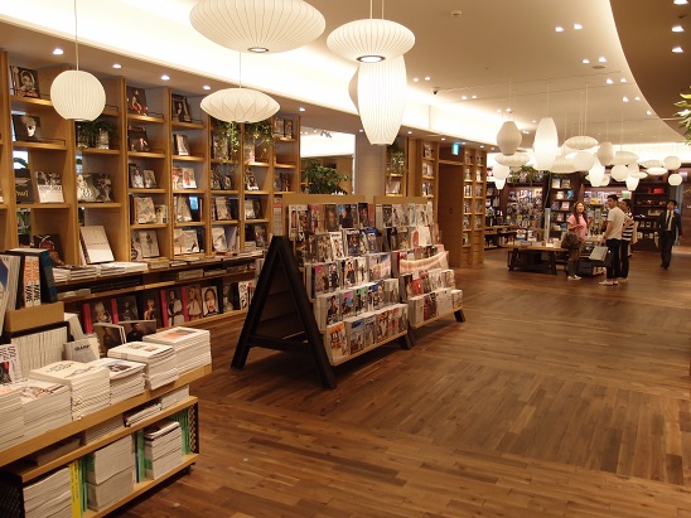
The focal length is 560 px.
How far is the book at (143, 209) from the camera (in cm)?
665.0
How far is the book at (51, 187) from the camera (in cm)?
634.2
